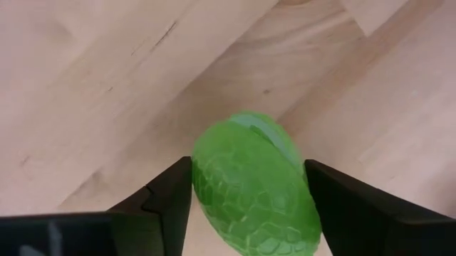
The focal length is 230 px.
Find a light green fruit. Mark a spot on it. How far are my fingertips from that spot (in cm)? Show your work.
Where the fingertips would meet: at (248, 169), depth ~ 10.9 cm
Light green fruit: at (252, 189), depth ~ 8.4 cm
Ahead = object depth - fingertip depth = 8.4 - 10.9 = -2.5 cm
Right of the fingertips ~ -0.1 cm
Down from the fingertips ~ 0.3 cm
Straight-line distance = sqrt(ahead**2 + right**2 + down**2) = sqrt((-2.5)**2 + (-0.1)**2 + 0.3**2) = 2.5 cm
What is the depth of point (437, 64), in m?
0.132
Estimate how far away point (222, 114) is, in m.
0.126
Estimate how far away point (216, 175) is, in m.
0.091
